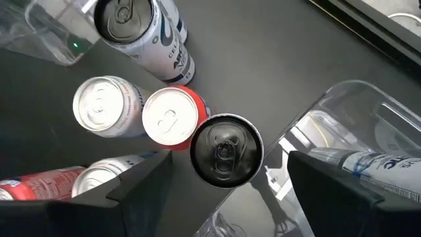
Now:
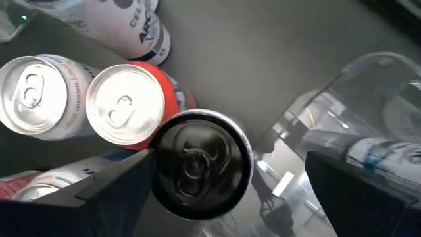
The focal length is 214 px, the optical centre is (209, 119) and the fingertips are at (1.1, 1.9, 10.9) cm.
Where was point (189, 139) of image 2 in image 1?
[218, 133]
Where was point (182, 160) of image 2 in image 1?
[215, 148]
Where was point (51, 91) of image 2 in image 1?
[112, 101]
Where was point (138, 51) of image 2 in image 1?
[171, 74]
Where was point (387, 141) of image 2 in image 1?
[374, 153]
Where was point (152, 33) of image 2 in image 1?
[182, 61]
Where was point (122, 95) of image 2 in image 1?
[168, 109]
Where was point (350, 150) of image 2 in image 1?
[344, 162]
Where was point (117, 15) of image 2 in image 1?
[161, 50]
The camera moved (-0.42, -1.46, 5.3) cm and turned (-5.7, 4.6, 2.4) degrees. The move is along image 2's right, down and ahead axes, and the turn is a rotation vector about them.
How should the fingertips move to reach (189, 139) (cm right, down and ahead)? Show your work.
Same point in image 1: (218, 133)
Lens distortion: small
Without the rotation = (218, 133) rotated by (5.7, -4.6, -2.4) degrees = (201, 112)
Disparity in y = 112 - 139 = -27 px
Pixels from centre = 112 - 119 = -7 px
Depth = (focal length × move down - pixels from centre × move ahead) / disparity = (214 × (-1.46) - (-7) × 5.3) / (-27) = (-312.44 - (-37.1)) / (-27) = -275.34 / (-27) = 10.2 cm
Right of the camera = (x - centre x) × depth / focal length = (189 - 209) × 10.2 / 214 = -1.0 cm
Down from the camera = (y - centre y) × depth / focal length = (139 - 119) × 10.2 / 214 = 1.0 cm
From the fingertips = (right, down, depth) - fingertips = (-1.0, 1.0, 10.2) - (1.1, 1.9, 10.9) = (-2.1, -0.9, -0.7) cm
Would the fingertips close on that exact spot? maybe
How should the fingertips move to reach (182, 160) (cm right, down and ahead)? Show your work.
Same point in image 1: (215, 148)
Lens distortion: small
Without the rotation = (215, 148) rotated by (5.7, -4.6, -2.4) degrees = (199, 127)
Disparity in y = 127 - 160 = -33 px
Pixels from centre = 127 - 119 = 8 px
Depth = (focal length × move down - pixels from centre × move ahead) / disparity = (214 × (-1.46) - 8 × 5.3) / (-33) = (-312.44 - 42.4) / (-33) = -354.84 / (-33) = 10.8 cm
Right of the camera = (x - centre x) × depth / focal length = (182 - 209) × 10.8 / 214 = -1.4 cm
Down from the camera = (y - centre y) × depth / focal length = (160 - 119) × 10.8 / 214 = 2.1 cm
From the fingertips = (right, down, depth) - fingertips = (-1.4, 2.1, 10.8) - (1.1, 1.9, 10.9) = (-2.5, 0.2, -0.1) cm
Would the fingertips close on that exact spot? maybe
